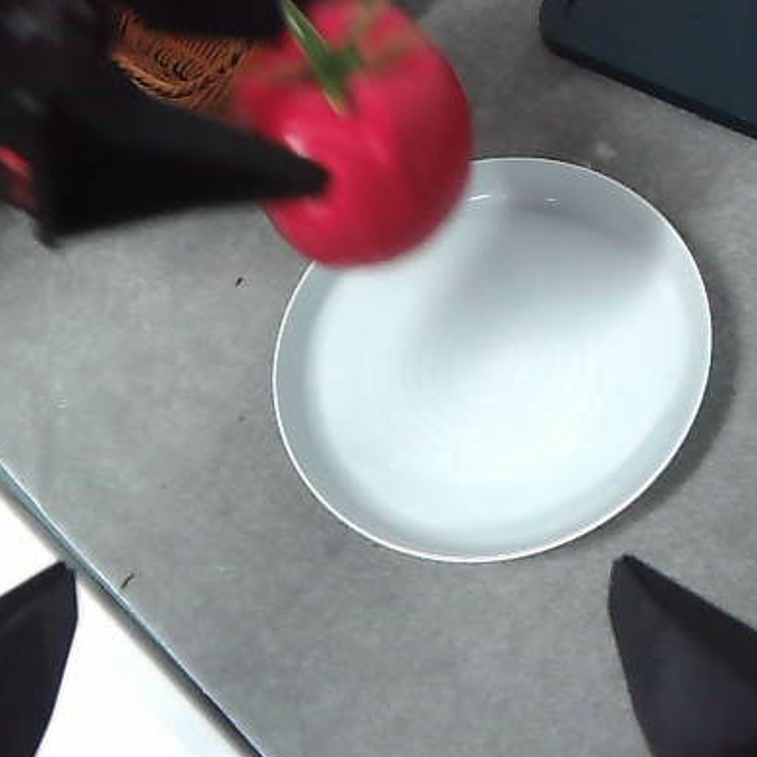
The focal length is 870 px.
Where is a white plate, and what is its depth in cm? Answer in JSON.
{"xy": [580, 477], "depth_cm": 34.5}
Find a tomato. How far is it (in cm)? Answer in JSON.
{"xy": [367, 130], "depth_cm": 23.2}
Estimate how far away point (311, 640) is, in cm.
36.4
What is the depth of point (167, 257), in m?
0.476
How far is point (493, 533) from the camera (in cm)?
34.6
